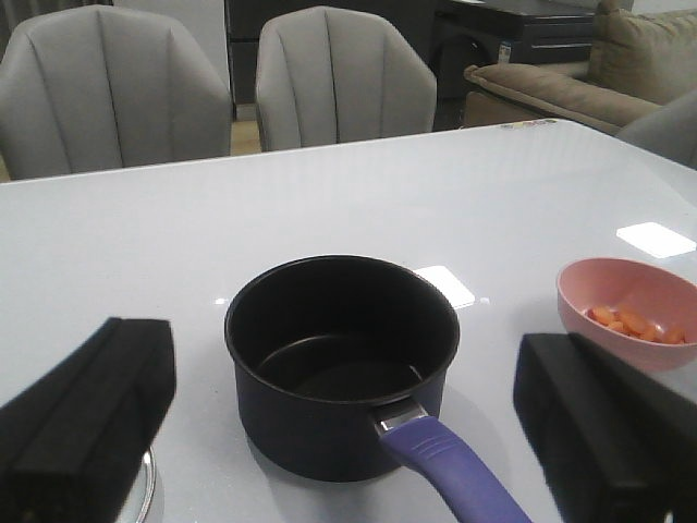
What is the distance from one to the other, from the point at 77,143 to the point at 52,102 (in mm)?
90

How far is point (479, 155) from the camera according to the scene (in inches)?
35.53

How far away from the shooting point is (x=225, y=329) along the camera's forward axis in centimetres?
36.2

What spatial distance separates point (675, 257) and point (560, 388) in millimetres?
654

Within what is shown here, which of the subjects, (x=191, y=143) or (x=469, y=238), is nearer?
(x=469, y=238)

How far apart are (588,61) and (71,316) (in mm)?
1996

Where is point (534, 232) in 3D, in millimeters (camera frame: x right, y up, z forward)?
(234, 6, 679)

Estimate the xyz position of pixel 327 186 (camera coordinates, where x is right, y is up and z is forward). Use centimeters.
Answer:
(-3.2, 7.3, 77.0)

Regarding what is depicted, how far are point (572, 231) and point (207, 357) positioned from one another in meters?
0.478

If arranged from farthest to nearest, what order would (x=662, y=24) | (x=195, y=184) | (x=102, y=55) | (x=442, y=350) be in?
(x=662, y=24) → (x=102, y=55) → (x=195, y=184) → (x=442, y=350)

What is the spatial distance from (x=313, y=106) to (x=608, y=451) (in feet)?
4.160

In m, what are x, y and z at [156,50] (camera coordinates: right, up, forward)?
(-0.409, 0.395, 1.139)

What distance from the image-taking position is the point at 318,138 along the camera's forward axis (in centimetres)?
132.1

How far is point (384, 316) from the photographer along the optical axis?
0.457 m

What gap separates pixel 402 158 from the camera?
0.874 metres

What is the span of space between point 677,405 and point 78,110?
1.222 metres

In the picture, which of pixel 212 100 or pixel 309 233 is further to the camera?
pixel 212 100

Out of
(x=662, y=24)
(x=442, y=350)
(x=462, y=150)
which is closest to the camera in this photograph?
(x=442, y=350)

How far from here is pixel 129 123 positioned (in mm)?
1166

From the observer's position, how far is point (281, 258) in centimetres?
60.4

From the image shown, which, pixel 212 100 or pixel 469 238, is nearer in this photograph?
pixel 469 238

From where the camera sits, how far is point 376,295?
1.481 feet

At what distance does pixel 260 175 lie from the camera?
0.792 meters
